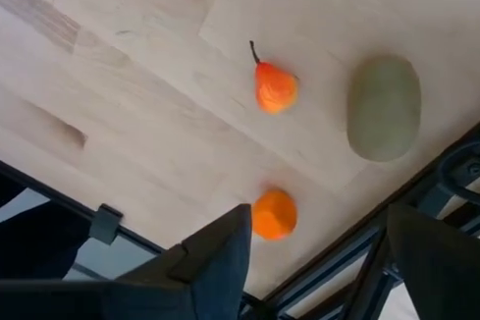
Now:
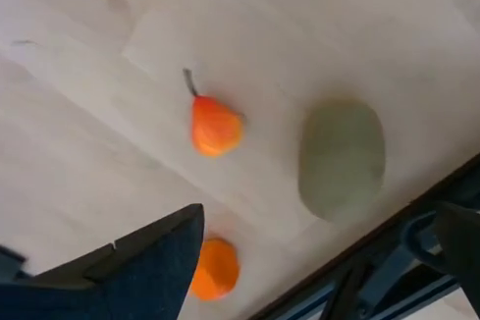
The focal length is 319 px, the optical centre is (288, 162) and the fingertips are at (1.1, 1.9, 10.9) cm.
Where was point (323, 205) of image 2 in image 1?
[369, 148]
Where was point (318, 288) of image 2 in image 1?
[363, 232]
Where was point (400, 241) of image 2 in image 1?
[437, 179]
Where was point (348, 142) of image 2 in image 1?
[389, 89]
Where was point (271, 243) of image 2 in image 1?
[324, 192]
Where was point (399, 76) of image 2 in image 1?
[432, 31]
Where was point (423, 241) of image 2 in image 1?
[459, 179]
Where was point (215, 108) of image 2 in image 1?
[275, 70]
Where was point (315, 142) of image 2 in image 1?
[361, 94]
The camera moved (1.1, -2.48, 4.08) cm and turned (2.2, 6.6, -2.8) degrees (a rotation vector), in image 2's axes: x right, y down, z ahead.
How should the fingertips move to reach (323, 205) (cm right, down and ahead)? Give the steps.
In image 1: (369, 148)
Lens distortion: small
Without the rotation = (369, 148) rotated by (-2.2, -6.6, 2.8) degrees = (331, 163)
Parallax in y = 163 − 205 = -42 px
Pixels from centre = 163 − 162 = 1 px
Depth = (focal length × move down − pixels from centre × move ahead) ÷ parallax = (319 × (-2.48) − 1 × 4.08) ÷ (-42) = (-791.12 − 4.08) ÷ (-42) = -795.2 ÷ (-42) = 18.9 cm
Right of the camera = (x − centre x) × depth ÷ focal length = (323 − 288) × 18.9 ÷ 319 = 2.1 cm
Down from the camera = (y − centre y) × depth ÷ focal length = (205 − 162) × 18.9 ÷ 319 = 2.5 cm
Offset = (right, down, depth) − fingertips = (2.1, 2.5, 18.9) − (1.1, 1.9, 10.9) = (1.0, 0.6, 8.0) cm
Between the fingers? no
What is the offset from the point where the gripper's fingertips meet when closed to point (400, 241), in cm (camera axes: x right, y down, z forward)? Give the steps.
In image 1: (437, 179)
Lens distortion: small
Without the rotation = (437, 179) rotated by (-2.2, -6.6, 2.8) degrees = (393, 196)
Parallax in y = 196 − 241 = -45 px
Pixels from centre = 196 − 162 = 34 px
Depth = (focal length × move down − pixels from centre × move ahead) ÷ parallax = (319 × (-2.48) − 34 × 4.08) ÷ (-45) = (-791.12 − 138.72) ÷ (-45) = -929.84 ÷ (-45) = 20.7 cm
Right of the camera = (x − centre x) × depth ÷ focal length = (400 − 288) × 20.7 ÷ 319 = 7.3 cm
Down from the camera = (y − centre y) × depth ÷ focal length = (241 − 162) × 20.7 ÷ 319 = 5.1 cm
Offset = (right, down, depth) − fingertips = (7.3, 5.1, 20.7) − (1.1, 1.9, 10.9) = (6.2, 3.2, 9.8) cm
Between the fingers? no
